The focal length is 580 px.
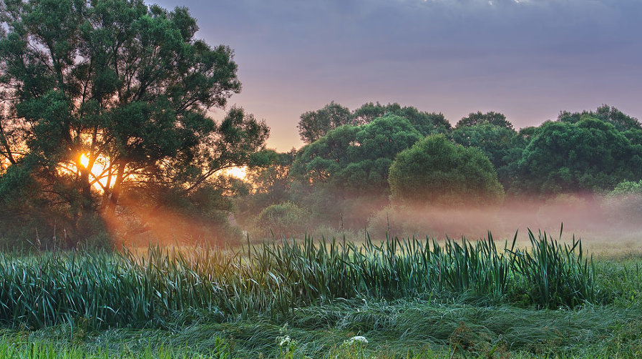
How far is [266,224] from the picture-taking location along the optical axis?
31497 mm

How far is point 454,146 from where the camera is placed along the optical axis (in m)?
33.8

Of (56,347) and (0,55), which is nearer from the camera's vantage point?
(56,347)

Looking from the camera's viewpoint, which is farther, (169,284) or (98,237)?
(98,237)

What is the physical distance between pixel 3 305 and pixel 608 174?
39.3m

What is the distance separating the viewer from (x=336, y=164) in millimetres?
40765

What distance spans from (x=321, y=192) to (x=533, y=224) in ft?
45.6

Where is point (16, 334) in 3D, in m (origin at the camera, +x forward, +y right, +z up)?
(6.87, -3.60, -1.83)

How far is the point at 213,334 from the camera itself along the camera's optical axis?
6393mm

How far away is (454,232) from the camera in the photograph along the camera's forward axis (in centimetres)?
2930

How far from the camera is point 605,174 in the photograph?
3847 cm

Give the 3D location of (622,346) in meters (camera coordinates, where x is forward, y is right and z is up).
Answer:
(5.09, 2.64, -1.46)

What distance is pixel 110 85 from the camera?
77.6ft

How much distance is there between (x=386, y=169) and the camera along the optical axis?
39.4 metres

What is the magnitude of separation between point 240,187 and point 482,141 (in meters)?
25.1

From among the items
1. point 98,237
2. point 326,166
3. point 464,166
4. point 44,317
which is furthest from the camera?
point 326,166

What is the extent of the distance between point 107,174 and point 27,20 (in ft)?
22.9

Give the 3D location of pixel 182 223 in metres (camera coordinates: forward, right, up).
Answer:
(24.44, -5.84, -1.86)

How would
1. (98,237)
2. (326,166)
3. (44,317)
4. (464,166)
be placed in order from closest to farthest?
1. (44,317)
2. (98,237)
3. (464,166)
4. (326,166)

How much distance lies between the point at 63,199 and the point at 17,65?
5.81 meters

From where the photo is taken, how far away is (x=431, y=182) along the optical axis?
107ft

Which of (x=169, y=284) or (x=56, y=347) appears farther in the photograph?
(x=169, y=284)

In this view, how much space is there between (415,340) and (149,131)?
19142mm
